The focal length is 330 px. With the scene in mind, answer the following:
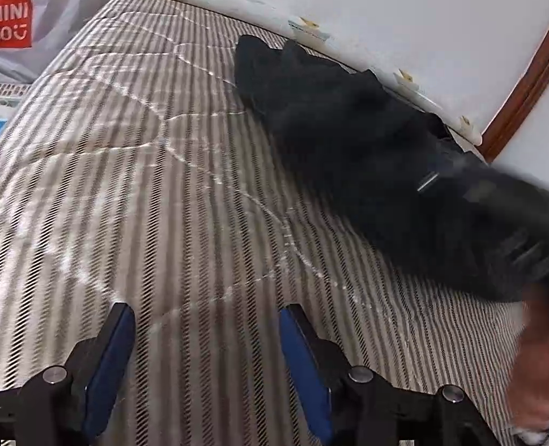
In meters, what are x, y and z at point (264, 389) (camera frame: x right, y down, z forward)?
(-0.002, 0.070, 0.129)

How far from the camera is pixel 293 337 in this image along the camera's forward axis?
10.8 cm

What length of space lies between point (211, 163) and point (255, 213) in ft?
0.15

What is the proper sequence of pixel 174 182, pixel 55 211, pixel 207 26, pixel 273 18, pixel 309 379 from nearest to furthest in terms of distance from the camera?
1. pixel 309 379
2. pixel 55 211
3. pixel 174 182
4. pixel 207 26
5. pixel 273 18

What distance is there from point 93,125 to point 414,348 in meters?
0.25

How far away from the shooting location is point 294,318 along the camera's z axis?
0.11 metres

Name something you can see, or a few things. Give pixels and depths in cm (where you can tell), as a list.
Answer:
- black garment [342, 122]
- striped bed cover [127, 187]: 16.5 cm

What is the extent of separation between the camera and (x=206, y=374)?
0.397 ft

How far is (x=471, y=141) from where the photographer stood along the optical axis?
76.0 centimetres

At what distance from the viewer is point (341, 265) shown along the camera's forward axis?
198 millimetres

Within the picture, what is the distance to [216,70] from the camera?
0.993ft

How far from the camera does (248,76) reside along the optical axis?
0.27 metres

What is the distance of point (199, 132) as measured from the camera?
8.80 inches

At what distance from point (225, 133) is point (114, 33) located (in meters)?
0.18

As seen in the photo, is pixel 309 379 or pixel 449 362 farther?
pixel 449 362

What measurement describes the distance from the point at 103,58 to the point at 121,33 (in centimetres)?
7.3

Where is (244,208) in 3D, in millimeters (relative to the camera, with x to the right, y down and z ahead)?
(-17, -8, 192)

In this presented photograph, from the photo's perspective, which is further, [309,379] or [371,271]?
[371,271]
